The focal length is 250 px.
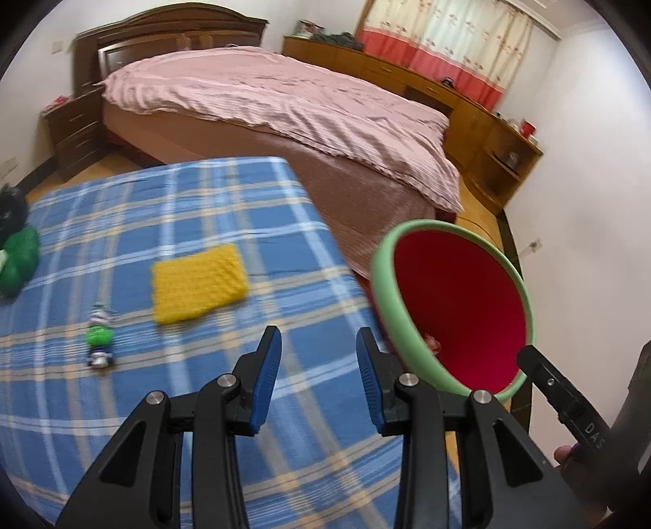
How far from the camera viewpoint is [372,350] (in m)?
0.098

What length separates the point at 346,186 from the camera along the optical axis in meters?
0.665

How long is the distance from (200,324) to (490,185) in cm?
263.6

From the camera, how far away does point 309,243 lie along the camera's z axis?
25.8cm

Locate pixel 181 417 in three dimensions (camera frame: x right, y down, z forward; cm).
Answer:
(-4.5, 4.7, 6.1)

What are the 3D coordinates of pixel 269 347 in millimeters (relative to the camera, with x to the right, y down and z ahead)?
(-22, 32, 100)

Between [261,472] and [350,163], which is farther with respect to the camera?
[350,163]

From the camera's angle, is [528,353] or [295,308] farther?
[295,308]

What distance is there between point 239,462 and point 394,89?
3.110 metres

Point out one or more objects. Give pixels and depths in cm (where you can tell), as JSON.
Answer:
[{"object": "bed", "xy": [285, 106], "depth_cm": 68.0}, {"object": "curtain", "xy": [448, 37]}, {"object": "dark nightstand", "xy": [73, 130]}, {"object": "dark wooden headboard", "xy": [171, 37]}]

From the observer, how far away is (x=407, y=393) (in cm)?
7.1

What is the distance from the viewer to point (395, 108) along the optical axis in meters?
1.090

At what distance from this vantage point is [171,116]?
0.723 metres

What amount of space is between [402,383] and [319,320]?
13.4cm

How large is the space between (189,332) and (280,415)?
9.2cm

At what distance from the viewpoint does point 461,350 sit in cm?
36.6

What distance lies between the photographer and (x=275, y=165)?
13.30 inches

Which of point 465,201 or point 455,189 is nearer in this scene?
point 455,189
